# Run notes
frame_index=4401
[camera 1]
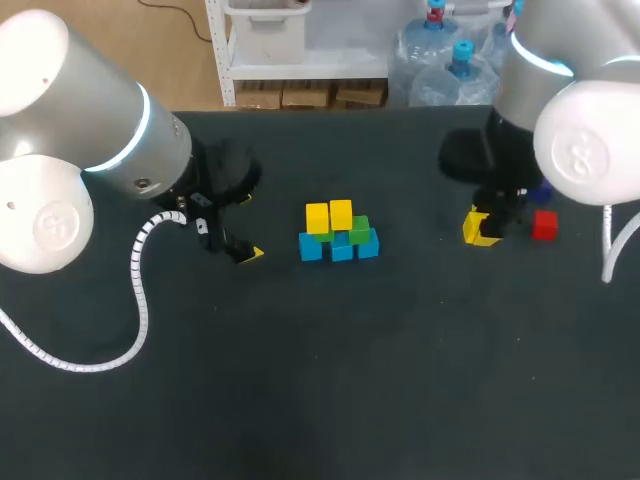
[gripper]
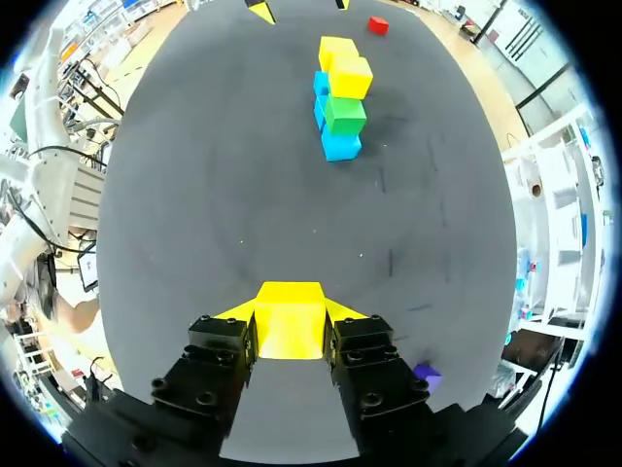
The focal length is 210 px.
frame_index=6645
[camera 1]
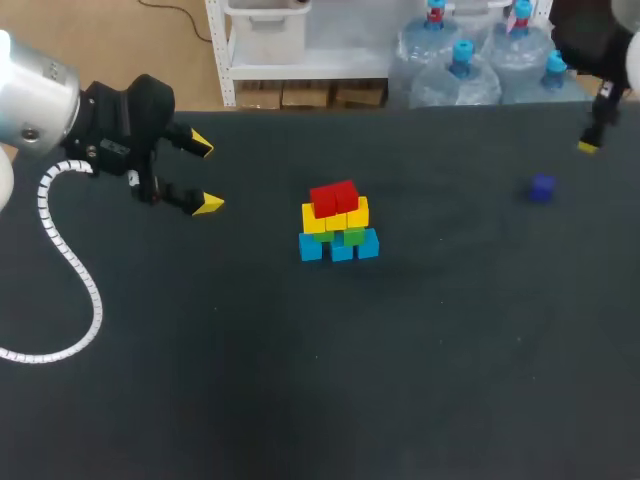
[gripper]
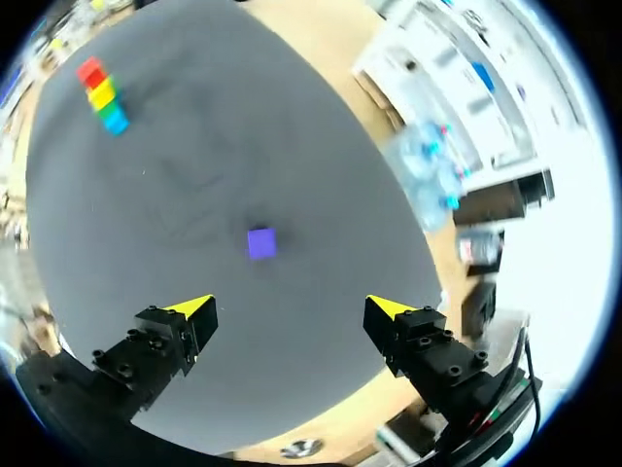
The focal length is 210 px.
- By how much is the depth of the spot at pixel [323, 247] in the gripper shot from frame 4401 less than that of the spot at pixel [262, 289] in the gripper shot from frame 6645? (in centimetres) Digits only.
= 4.7
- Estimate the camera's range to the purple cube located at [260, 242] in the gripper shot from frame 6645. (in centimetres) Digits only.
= 21.9
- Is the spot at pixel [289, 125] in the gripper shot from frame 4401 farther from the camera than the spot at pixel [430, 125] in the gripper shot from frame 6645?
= No.
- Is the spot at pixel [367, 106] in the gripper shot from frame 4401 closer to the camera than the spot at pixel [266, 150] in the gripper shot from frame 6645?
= Yes.
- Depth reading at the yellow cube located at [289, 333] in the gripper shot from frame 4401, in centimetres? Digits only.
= 8.1
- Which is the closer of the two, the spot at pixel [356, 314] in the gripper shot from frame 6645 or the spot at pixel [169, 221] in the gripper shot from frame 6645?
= spot at pixel [169, 221] in the gripper shot from frame 6645
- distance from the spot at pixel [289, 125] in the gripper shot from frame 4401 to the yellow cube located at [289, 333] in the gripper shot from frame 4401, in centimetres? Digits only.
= 20.6
